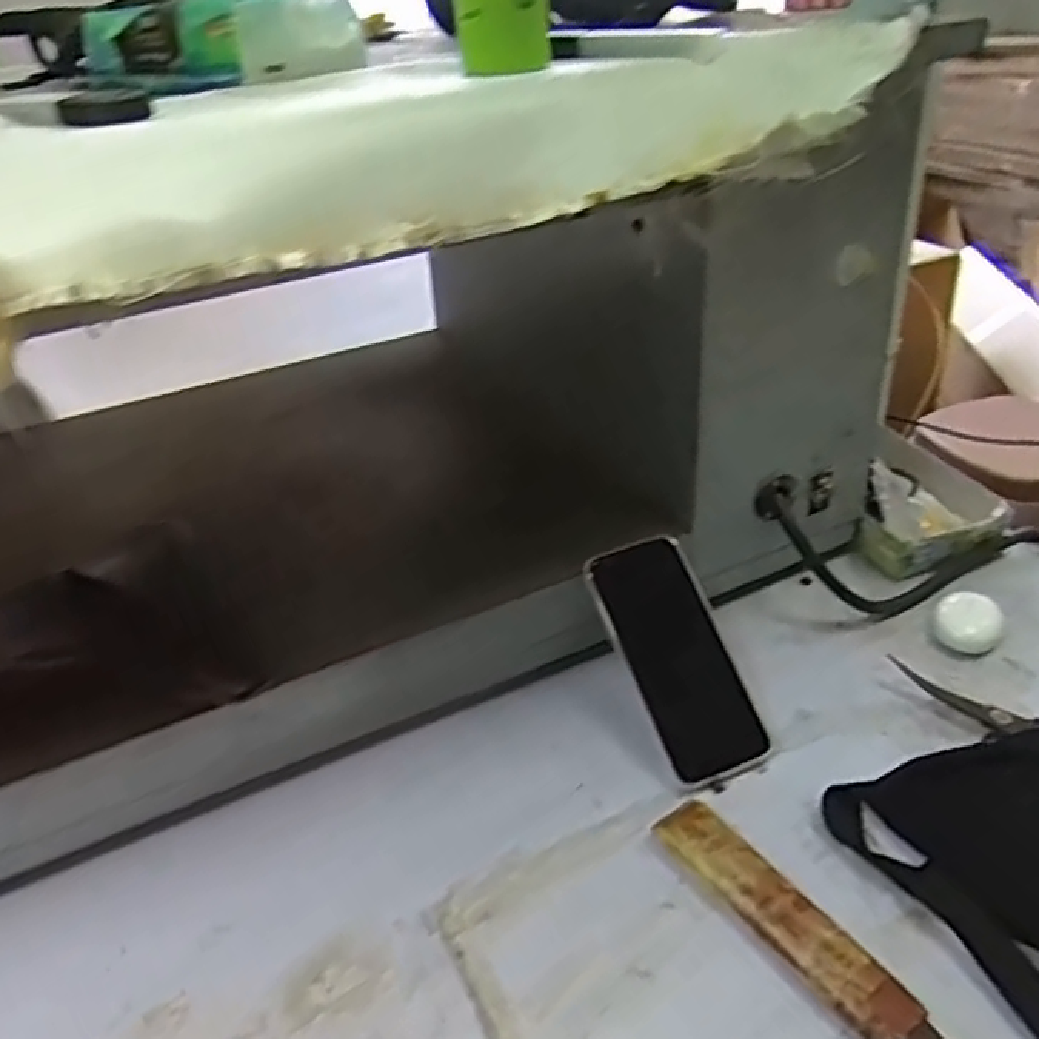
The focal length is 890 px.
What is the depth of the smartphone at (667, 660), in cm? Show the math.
Edges: (624, 546), (731, 776)
Actual size across the view ≈ 17.7 cm
Size in pixels = √((731 − 624)² + (776 − 546)²) = 254 px
Distance from the camera = focal length × actual size ÷ size in pixels = 890 × 17.7 ÷ 254 = 62.0 cm
